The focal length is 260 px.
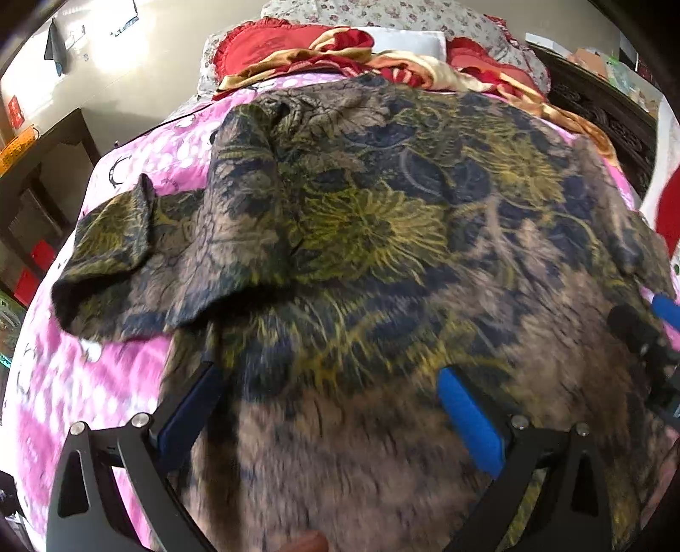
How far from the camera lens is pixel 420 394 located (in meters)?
0.11

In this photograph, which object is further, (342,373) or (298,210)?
(298,210)

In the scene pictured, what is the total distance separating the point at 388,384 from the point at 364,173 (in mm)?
147

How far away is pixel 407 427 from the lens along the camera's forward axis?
0.337ft

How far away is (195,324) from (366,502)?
0.12 m

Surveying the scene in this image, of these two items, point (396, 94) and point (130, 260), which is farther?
point (396, 94)

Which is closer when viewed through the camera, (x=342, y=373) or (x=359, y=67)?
(x=342, y=373)

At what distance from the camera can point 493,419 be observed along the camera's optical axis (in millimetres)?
65

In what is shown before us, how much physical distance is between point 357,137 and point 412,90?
11.7 centimetres

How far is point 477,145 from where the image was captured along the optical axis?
178 millimetres

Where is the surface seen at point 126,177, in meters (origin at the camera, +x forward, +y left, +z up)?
(0.235, 0.260, 0.145)

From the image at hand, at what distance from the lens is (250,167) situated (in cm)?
13.3

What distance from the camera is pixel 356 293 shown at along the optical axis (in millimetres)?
140

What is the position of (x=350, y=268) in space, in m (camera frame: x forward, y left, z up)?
(0.149, -0.013, 0.012)

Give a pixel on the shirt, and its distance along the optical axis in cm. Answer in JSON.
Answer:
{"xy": [374, 221], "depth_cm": 16.4}

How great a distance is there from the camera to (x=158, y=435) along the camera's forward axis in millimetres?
60

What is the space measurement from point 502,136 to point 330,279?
0.722ft

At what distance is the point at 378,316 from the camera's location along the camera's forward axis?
13.2 centimetres
